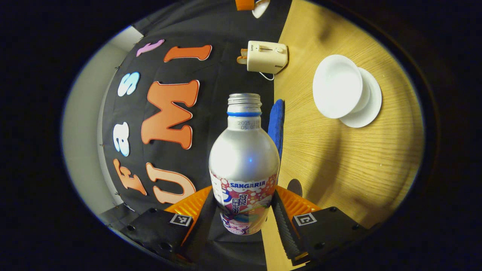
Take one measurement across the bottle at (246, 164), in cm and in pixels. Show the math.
True span ≈ 6.0 cm
Endpoints: (208, 164), (279, 164)
Span in the image = 279 − 208 = 71 px
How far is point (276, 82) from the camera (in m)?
0.502
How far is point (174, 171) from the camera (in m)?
0.499
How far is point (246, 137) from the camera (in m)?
0.092
